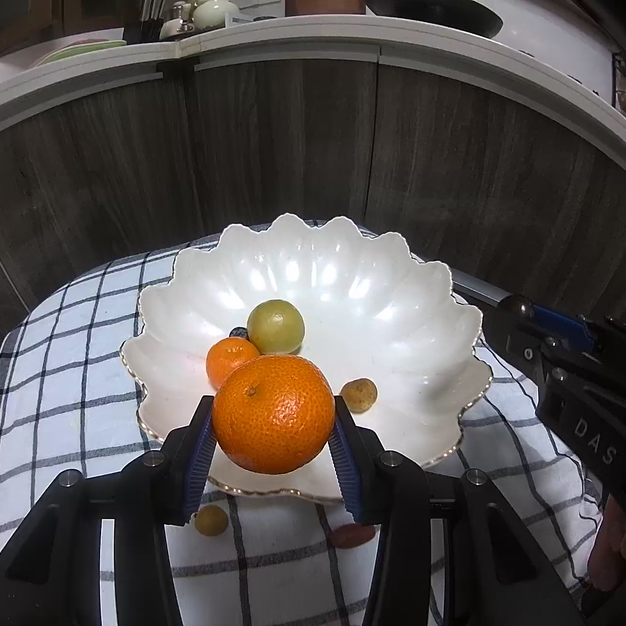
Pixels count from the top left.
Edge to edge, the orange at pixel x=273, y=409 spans 1.7 inches.
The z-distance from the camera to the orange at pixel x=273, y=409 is 3.6 inches.
